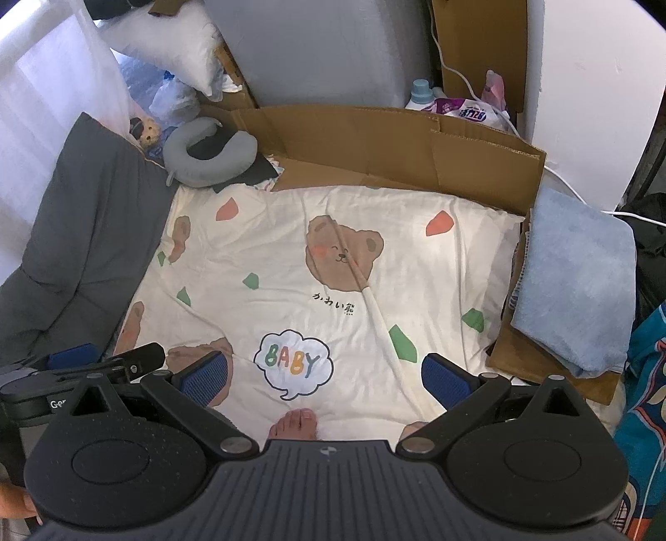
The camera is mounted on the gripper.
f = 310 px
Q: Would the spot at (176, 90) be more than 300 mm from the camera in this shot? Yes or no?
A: Yes.
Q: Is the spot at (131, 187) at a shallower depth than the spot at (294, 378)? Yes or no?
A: No.
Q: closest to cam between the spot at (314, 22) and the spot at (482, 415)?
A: The spot at (482, 415).
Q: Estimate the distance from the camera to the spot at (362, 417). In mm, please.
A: Approx. 532 mm.
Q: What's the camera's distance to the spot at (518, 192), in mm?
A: Approx. 556 mm.
